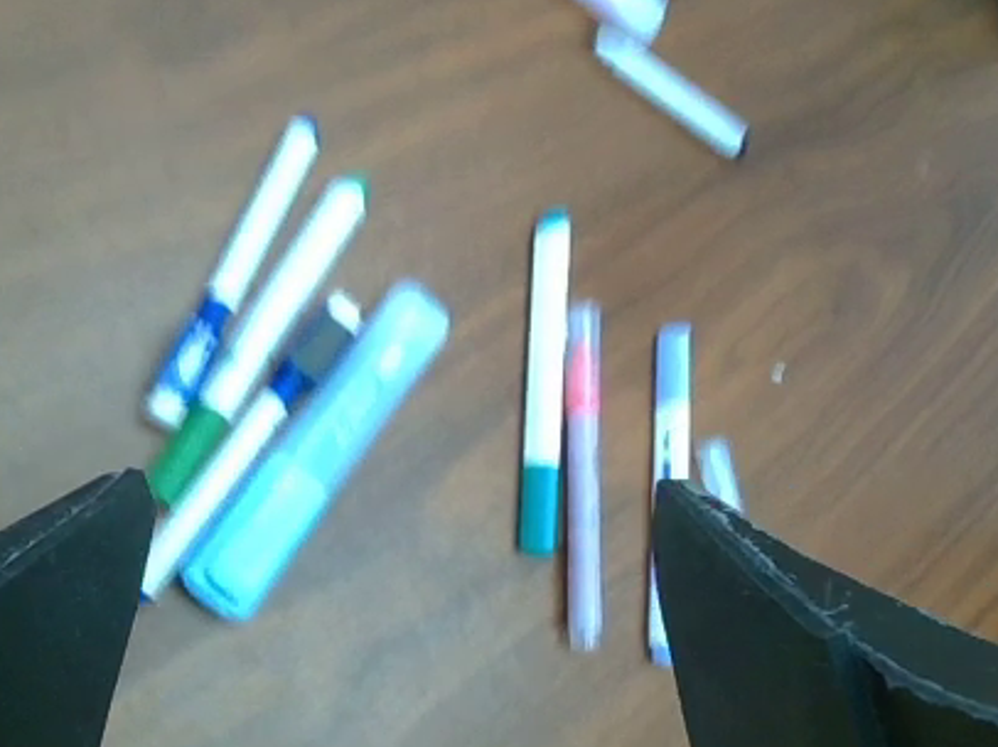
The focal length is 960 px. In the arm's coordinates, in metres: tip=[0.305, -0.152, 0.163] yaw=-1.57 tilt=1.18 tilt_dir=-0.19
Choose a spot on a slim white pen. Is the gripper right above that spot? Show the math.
Slim white pen: at (192, 355)
Spot straight below the gripper: (212, 556)
Error right in the image: about -0.010 m
Error up in the image: about 0.056 m
Image right, in the arm's axes = (cos(yaw), sin(yaw)) = (cos(-1.57), sin(-1.57)) = (0.001, -1.000)
Image up, in the arm's axes = (-sin(yaw), cos(yaw)) = (1.000, 0.001)
Move = error right * image right + error up * image up = -0.010 * (0.001, -1.000) + 0.056 * (1.000, 0.001) = (0.056, 0.010) m
Target = tip + move = (0.305, -0.152) + (0.056, 0.010) = (0.361, -0.142) m
Length of the move = sqrt(0.056^2 + 0.010^2) = 0.057 m
Lined up (within 0.02 m)? 0.057 >= 0.02, so no
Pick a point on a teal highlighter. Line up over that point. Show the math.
Teal highlighter: at (283, 497)
Spot straight below the gripper: (212, 556)
Error right in the image: about 0.019 m
Error up in the image: about 0.017 m
Image right, in the arm's axes = (cos(yaw), sin(yaw)) = (cos(-1.57), sin(-1.57)) = (0.001, -1.000)
Image up, in the arm's axes = (-sin(yaw), cos(yaw)) = (1.000, 0.001)
Move = error right * image right + error up * image up = 0.019 * (0.001, -1.000) + 0.017 * (1.000, 0.001) = (0.017, -0.019) m
Target = tip + move = (0.305, -0.152) + (0.017, -0.019) = (0.322, -0.171) m
Length of the move = sqrt(0.017^2 + (-0.019)^2) = 0.025 m
Lined up before the move (within 0.02 m)? 0.025 >= 0.02, so no
